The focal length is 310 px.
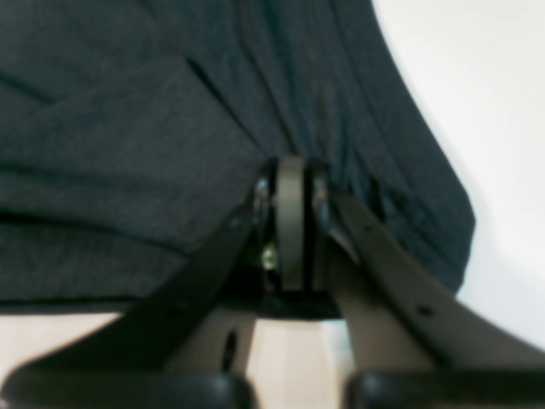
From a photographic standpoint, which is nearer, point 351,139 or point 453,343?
point 453,343

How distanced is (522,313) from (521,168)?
1.94 inches

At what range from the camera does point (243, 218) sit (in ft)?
0.306

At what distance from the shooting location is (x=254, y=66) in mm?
132

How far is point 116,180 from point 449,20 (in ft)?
0.490

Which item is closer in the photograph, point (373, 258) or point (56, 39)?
point (373, 258)

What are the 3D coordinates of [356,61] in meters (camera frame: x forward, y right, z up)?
(0.121, 0.034, 0.057)

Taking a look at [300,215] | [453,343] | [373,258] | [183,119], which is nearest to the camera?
[453,343]

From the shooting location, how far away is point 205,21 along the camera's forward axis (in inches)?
5.52

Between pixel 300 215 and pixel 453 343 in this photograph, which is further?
pixel 300 215

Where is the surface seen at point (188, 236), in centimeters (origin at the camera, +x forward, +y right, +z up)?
(12.2, -3.1, -1.2)

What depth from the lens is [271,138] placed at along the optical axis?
0.408 ft

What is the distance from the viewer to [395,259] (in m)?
0.069

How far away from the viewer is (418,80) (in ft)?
0.384

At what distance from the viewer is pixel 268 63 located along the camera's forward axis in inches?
5.13

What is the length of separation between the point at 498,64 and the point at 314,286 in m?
0.109

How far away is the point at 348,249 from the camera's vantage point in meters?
0.078

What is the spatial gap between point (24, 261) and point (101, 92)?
2.94 inches

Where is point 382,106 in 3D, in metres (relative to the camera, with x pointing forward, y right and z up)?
(0.115, 0.042, 0.037)

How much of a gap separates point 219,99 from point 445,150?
0.301ft

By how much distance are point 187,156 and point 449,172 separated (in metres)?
0.101

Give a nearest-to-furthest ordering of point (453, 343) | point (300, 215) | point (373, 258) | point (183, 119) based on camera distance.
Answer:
point (453, 343), point (373, 258), point (300, 215), point (183, 119)

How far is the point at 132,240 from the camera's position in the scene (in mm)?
126
